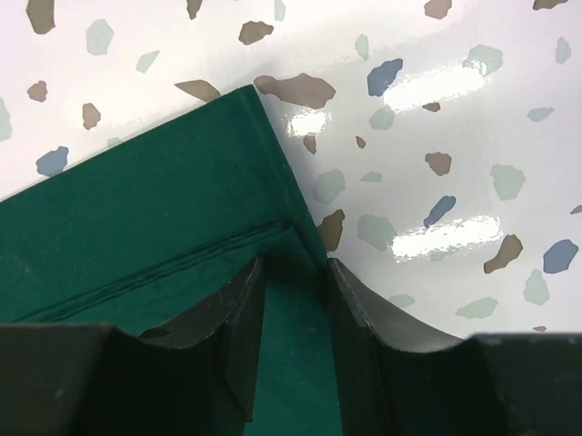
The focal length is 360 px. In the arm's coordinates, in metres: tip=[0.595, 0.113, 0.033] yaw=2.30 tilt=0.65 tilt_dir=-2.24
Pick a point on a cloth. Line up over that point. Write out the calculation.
Cloth: pixel (128, 236)
Spot straight below the gripper: (296, 263)
Gap right in the image: about -0.077 m
Gap up in the image: about 0.008 m
Image right, in the arm's axes = (cos(yaw), sin(yaw)) = (cos(2.30), sin(2.30)) = (-0.666, 0.746)
Image up, in the arm's axes = (-sin(yaw), cos(yaw)) = (-0.746, -0.666)
Move = gap right * image right + gap up * image up = -0.077 * (-0.666, 0.746) + 0.008 * (-0.746, -0.666) = (0.045, -0.063) m
New position = tip + move = (0.595, 0.113) + (0.045, -0.063) = (0.640, 0.050) m
Length of the move = sqrt(0.045^2 + (-0.063)^2) = 0.077 m
Lined up to begin with (within 0.02 m)? 0.077 >= 0.02, so no
